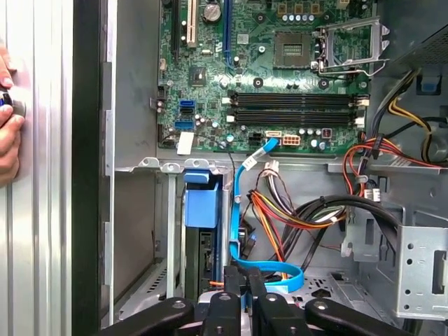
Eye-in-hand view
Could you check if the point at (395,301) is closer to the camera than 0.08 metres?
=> no
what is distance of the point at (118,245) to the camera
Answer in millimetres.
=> 239 millimetres
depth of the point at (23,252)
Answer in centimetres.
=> 37.8 centimetres
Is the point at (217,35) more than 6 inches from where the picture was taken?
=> yes
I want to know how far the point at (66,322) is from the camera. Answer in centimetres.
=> 37.8 centimetres
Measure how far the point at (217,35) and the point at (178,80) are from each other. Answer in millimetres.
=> 70 millimetres
